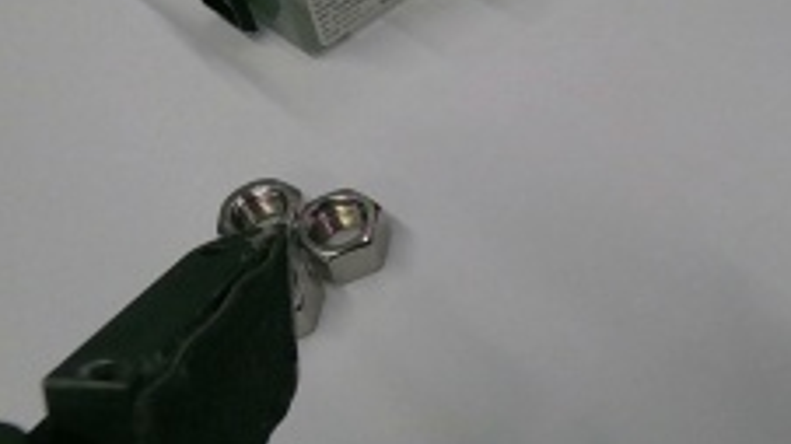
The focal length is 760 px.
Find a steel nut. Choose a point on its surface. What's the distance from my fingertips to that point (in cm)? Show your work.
Where the fingertips would meet: pixel (570, 253), depth: about 11.2 cm
Steel nut: pixel (344, 218), depth: about 19.9 cm
Ahead = object depth - fingertip depth = 19.9 - 11.2 = 8.7 cm
Right of the fingertips: about -5.2 cm
Down from the fingertips: about -0.4 cm
Straight-line distance = sqrt(ahead^2 + right^2 + down^2) = sqrt(8.7^2 + (-5.2)^2 + (-0.4)^2) = 10.1 cm
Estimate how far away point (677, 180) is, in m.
0.203
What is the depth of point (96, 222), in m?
0.215
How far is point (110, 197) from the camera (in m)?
0.220
